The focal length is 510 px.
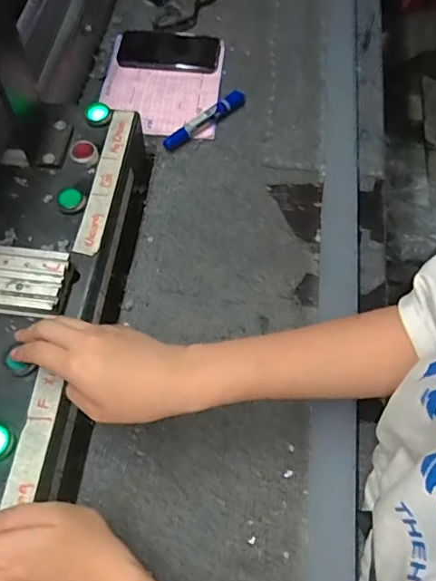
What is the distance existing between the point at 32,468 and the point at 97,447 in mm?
92

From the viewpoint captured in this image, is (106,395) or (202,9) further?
(202,9)

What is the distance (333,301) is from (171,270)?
179 millimetres

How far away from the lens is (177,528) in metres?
0.459

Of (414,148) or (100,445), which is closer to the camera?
(100,445)

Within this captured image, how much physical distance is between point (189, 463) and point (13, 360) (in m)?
0.185

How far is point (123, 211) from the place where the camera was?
0.545 m

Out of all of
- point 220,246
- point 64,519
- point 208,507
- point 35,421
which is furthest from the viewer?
point 220,246

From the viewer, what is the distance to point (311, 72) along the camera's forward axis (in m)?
0.721

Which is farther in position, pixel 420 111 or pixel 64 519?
pixel 420 111

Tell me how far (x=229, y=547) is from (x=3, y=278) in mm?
305

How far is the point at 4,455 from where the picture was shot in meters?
0.404

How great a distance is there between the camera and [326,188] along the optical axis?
63.1cm

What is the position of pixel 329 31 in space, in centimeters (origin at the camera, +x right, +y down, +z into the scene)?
(16.9, -39.3, 76.6)

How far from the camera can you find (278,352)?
0.403 metres

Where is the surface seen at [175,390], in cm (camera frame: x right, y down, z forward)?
(-3.2, 7.4, 38.8)

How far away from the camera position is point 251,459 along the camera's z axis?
484mm

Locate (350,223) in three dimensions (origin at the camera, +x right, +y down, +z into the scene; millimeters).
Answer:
(155, -79, 606)

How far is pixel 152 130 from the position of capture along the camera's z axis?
2.205 ft

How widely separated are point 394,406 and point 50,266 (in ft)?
1.001

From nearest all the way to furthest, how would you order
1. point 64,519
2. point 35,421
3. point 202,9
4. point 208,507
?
point 64,519
point 35,421
point 208,507
point 202,9

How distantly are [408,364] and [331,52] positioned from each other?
1.750 ft

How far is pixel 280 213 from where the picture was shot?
0.614 meters
